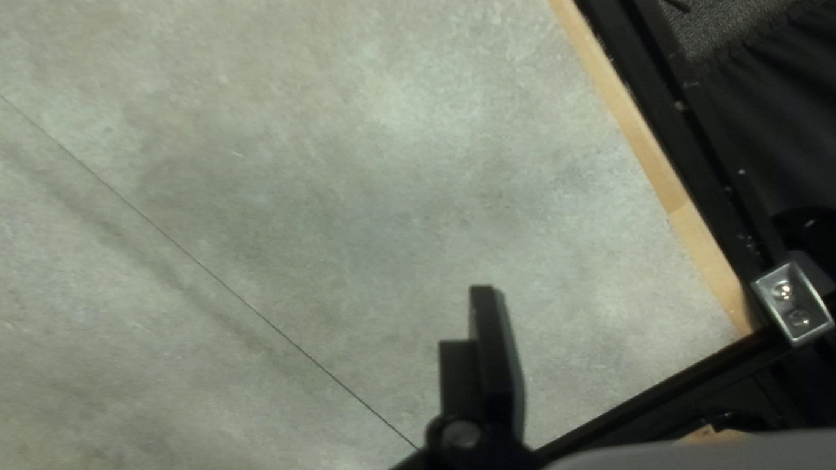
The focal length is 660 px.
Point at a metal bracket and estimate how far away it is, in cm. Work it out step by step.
Position in the image: (783, 286)
Edge pixels: (771, 269), (815, 337)
Apparent size = sqrt((815 - 771)^2 + (337 - 269)^2) = 81 px
True size ≈ 3.4 cm
Depth = focal length * true size / apparent size = 660 * 3.4 / 81 = 27.7 cm
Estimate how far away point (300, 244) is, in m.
0.26
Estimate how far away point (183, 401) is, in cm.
30.7
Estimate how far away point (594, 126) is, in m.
0.24
